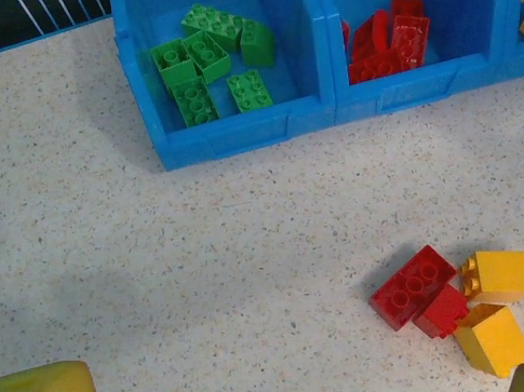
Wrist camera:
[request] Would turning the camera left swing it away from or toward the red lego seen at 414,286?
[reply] away from
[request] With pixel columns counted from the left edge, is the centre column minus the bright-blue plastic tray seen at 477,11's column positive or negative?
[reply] negative
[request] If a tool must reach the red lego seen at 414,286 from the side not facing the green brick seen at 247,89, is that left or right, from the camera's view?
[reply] right
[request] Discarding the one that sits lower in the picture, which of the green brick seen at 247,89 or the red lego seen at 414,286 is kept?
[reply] the green brick
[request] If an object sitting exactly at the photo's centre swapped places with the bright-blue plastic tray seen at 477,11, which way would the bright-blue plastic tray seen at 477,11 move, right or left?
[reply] left
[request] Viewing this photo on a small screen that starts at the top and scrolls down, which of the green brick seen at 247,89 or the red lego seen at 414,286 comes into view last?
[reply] the red lego
